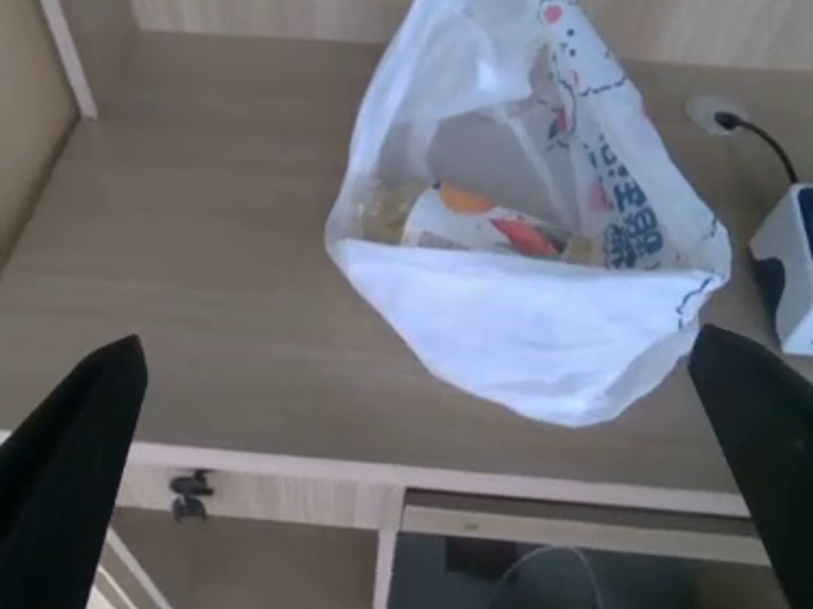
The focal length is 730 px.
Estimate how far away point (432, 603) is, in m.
1.084
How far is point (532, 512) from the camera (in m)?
0.538
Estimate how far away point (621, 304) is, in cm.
39.6
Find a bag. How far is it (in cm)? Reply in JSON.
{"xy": [501, 111], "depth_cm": 57.5}
